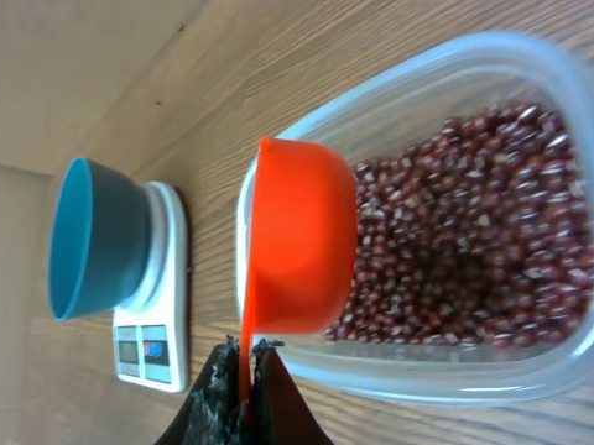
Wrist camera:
camera-to-spot at x=408, y=213 distance (m): 0.192
the spot at x=519, y=25 distance from lens (m): 0.201
more distant: the spot at x=38, y=93 or the spot at x=87, y=305: spot at x=38, y=93
straight-line distance the spot at x=87, y=305 to the spot at x=556, y=85 (m): 0.367
the spot at x=329, y=218 observed depth (m): 0.104
the spot at x=556, y=85 camera distance (m): 0.118
the spot at x=553, y=239 camera distance (m): 0.144
